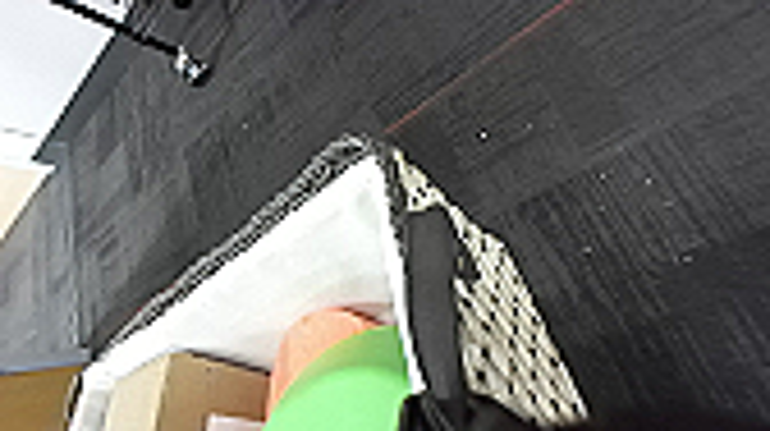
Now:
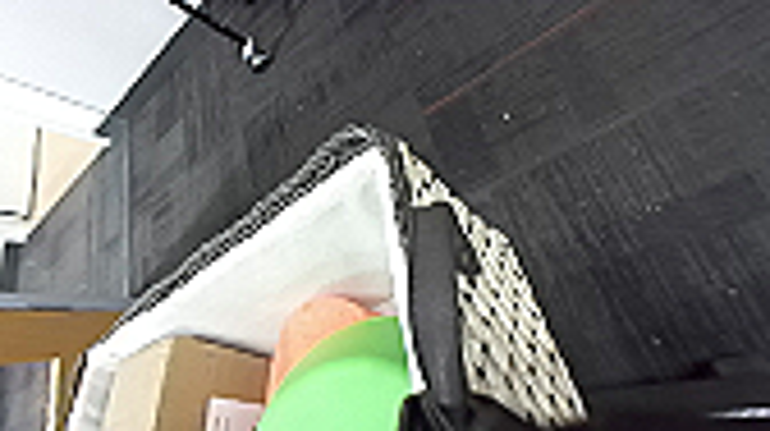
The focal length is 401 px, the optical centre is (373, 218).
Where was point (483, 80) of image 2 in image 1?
[453, 90]
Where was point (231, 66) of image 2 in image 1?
[170, 79]
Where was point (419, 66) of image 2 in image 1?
[376, 75]
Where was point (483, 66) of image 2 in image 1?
[451, 73]
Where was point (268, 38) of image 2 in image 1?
[206, 46]
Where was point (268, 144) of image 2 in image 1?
[213, 171]
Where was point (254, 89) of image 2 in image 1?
[194, 106]
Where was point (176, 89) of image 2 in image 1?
[115, 106]
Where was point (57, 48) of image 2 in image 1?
out of view
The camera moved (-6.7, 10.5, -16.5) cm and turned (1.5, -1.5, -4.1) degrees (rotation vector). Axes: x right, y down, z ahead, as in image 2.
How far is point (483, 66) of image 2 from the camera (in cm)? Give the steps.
In image 1: (451, 73)
Lens distortion: small
Corrected for the turn = (451, 73) rotated by (-1.5, 1.5, 4.1) degrees = (471, 90)
Parallax in y = 90 - 66 = 24 px
Pixels from centre = 90 - 218 = -128 px
Depth = (focal length * move down - pixels from centre * move ahead) / parallax = (401 * 10.5 - (-128) * (-16.5)) / 24 = (4210.5 - 2112) / 24 = 2098.5 / 24 = 87.4 cm
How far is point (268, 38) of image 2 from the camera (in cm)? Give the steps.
In image 1: (206, 46)
Lens distortion: small
Corrected for the turn = (206, 46) rotated by (-1.5, 1.5, 4.1) degrees = (232, 49)
Parallax in x = 232 - 268 = -36 px
Pixels from centre = 232 - 373 = -141 px
Depth = (focal length * move right - pixels from centre * move ahead) / parallax = (401 * (-6.7) - (-141) * (-16.5)) / (-36) = (-2686.7 - 2326.5) / (-36) = -5013.2 / (-36) = 139.3 cm
